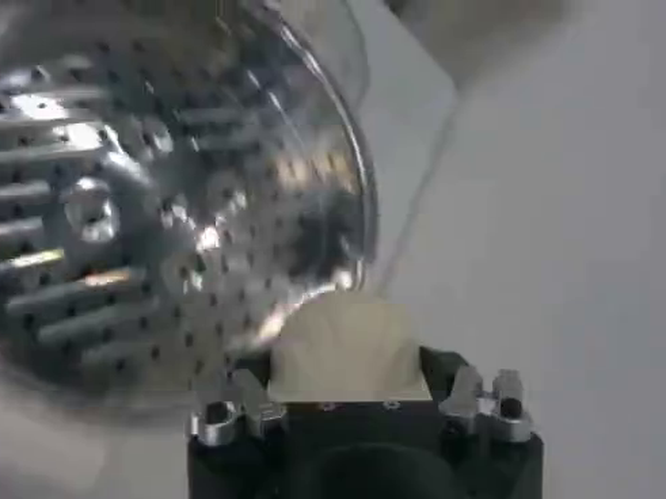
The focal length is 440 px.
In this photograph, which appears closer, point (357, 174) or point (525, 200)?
point (357, 174)

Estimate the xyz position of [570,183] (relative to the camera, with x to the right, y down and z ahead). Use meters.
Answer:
(0.251, -0.069, 0.469)

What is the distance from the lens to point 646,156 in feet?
1.36

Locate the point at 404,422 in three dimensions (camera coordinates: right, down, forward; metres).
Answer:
(0.021, 0.050, 0.128)

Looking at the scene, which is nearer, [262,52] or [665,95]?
[262,52]

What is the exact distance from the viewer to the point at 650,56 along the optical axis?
48.6 cm

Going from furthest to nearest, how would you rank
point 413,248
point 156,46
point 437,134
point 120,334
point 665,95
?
point 437,134
point 413,248
point 665,95
point 156,46
point 120,334

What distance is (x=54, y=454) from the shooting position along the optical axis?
0.23m

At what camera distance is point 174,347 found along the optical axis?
0.32 m

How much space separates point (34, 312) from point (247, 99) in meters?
0.24

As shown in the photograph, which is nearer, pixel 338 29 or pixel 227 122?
pixel 227 122

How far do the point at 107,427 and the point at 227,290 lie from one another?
13.4 centimetres

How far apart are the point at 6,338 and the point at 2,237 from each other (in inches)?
2.48

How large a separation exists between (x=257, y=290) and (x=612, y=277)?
29.5 cm

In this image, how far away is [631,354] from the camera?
32.0 cm

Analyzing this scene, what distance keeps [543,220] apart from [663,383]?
21.2 cm

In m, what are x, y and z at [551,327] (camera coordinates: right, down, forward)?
(0.191, 0.068, 0.386)

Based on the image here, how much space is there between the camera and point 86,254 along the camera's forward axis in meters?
0.30

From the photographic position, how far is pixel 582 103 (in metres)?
0.53

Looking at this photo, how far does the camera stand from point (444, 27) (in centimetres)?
91.7

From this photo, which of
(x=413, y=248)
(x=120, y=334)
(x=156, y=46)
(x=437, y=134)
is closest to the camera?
(x=120, y=334)

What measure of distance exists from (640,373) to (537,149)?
1.038ft

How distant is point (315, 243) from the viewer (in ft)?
1.25
